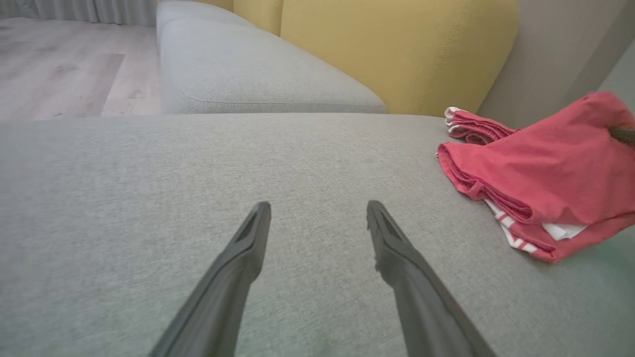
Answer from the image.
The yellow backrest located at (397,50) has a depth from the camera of 69 cm.
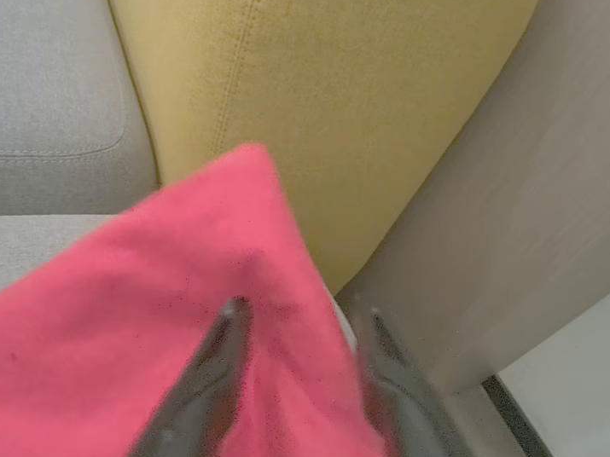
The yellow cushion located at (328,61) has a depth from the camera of 35 cm.
